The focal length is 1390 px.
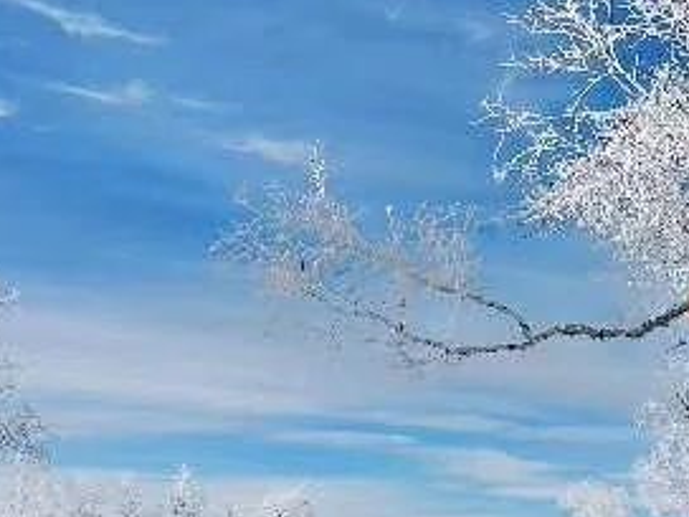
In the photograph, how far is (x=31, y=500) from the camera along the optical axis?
156 feet

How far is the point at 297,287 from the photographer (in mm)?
12938

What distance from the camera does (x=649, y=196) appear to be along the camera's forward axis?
1440 centimetres

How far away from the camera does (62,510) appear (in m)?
47.4
